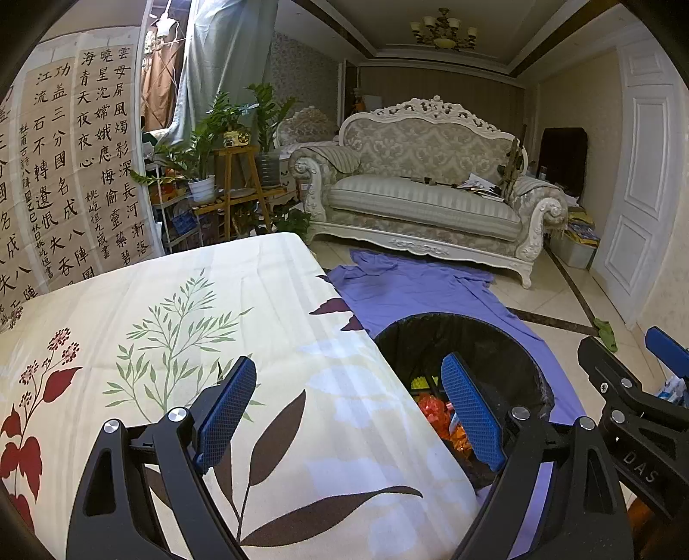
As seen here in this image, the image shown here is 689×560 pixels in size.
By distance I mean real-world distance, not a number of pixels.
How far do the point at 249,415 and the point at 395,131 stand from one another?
89.39 inches

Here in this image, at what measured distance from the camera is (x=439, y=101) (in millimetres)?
1761

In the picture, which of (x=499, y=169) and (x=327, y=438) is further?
(x=499, y=169)

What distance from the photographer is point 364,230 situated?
171.2 centimetres

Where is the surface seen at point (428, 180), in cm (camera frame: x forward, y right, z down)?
(159.8, 53.8, -72.3)

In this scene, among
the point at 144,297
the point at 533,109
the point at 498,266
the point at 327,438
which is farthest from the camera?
the point at 533,109

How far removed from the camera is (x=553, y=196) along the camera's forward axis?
1.197 m

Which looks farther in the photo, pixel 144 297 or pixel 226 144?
pixel 226 144

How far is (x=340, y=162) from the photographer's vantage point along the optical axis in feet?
5.771

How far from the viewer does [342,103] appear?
4.070m

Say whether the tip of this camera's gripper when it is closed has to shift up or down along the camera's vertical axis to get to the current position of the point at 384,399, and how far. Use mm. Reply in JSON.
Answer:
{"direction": "down", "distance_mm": 57}

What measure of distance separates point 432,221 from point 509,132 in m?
4.215

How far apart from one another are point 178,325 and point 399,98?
5.657m

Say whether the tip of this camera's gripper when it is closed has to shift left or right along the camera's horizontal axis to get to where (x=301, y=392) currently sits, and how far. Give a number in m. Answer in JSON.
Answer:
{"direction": "left", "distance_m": 0.039}

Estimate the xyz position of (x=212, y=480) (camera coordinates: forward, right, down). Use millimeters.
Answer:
(134, -98, 138)

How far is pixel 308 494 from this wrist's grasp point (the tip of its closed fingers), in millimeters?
107

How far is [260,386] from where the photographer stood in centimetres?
21.2

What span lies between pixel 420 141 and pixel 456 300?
4.440 ft

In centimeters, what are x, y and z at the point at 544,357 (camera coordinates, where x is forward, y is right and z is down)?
(98.0, 94.8, 32.8)

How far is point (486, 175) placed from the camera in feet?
5.759

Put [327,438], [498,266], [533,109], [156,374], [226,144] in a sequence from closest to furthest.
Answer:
[327,438], [156,374], [226,144], [498,266], [533,109]

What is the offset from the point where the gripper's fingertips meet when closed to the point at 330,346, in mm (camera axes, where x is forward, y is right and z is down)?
(125, -17, 21)

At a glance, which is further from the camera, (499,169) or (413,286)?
(499,169)

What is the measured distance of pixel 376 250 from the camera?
5.972 ft

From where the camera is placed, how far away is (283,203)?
2699 mm

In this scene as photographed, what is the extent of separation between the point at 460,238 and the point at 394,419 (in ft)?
5.086

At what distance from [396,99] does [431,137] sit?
139.97 inches
